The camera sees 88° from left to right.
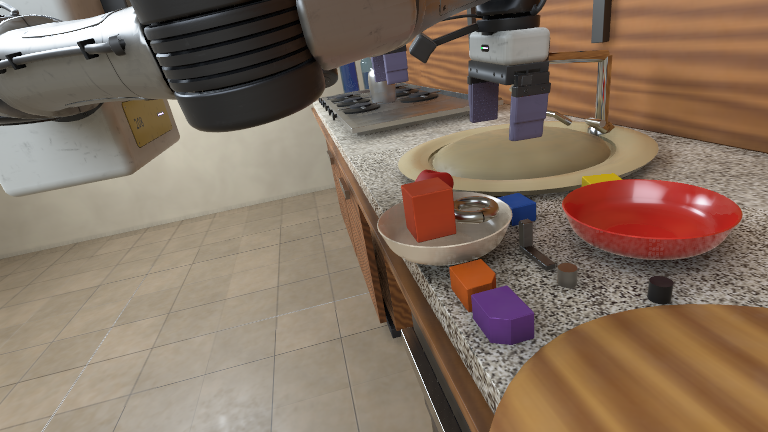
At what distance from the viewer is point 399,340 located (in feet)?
5.681

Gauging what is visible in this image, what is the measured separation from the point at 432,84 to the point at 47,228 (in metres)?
3.483

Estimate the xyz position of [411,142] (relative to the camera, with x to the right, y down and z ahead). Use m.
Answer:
(0.082, -0.219, 1.185)

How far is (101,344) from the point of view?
2.042m

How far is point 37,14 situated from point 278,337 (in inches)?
63.14

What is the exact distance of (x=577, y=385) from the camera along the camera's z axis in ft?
0.986

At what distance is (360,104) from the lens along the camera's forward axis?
179.2 cm

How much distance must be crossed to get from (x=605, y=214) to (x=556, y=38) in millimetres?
833

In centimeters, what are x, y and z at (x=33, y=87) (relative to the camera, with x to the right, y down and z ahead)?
(-30.0, -11.0, 34.1)

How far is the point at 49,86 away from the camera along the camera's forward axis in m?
0.331

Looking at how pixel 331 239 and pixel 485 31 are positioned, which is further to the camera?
pixel 331 239

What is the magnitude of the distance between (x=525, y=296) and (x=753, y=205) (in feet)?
1.236

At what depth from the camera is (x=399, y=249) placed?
49.5 cm

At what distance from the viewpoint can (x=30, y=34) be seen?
32.4 centimetres

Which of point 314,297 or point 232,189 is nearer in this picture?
point 314,297

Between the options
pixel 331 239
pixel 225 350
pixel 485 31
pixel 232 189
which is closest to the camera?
pixel 485 31

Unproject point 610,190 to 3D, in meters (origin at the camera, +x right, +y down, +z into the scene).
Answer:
(0.319, -0.036, 0.561)

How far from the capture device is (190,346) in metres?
1.915

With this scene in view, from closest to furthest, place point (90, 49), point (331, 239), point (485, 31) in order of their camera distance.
point (90, 49) → point (485, 31) → point (331, 239)

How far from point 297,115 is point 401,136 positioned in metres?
2.505

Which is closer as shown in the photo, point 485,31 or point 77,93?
point 77,93

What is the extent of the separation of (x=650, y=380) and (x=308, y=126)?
3.558m

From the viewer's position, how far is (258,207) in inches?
144.34
